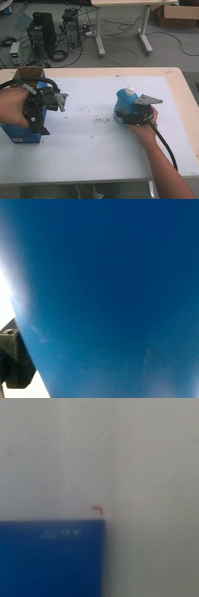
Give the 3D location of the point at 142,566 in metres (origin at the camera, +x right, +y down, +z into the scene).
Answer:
(0.040, 0.065, 0.298)

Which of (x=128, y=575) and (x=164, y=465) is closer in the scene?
(x=164, y=465)

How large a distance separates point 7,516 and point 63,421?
10.5cm

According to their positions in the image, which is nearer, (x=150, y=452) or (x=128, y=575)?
(x=150, y=452)

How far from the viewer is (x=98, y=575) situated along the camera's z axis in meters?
0.201

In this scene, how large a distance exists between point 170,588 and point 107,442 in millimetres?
154

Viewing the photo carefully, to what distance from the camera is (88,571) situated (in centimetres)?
20.6

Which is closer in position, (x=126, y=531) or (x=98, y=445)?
(x=98, y=445)

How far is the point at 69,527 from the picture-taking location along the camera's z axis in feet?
0.889

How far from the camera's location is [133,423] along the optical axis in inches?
10.07

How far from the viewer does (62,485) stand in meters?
0.275

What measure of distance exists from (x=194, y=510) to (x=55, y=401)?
0.513ft

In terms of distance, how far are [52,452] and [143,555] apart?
12.9cm

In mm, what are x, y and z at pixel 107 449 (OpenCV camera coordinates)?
(6, -42, 264)

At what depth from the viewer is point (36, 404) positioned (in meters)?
0.253

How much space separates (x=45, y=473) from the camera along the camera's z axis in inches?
10.71

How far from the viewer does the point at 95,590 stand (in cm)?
18.6

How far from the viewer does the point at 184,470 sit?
267 millimetres

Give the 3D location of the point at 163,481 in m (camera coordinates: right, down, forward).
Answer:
(0.056, -0.015, 0.271)

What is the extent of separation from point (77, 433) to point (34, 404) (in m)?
0.045

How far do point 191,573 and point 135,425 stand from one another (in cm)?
15.1
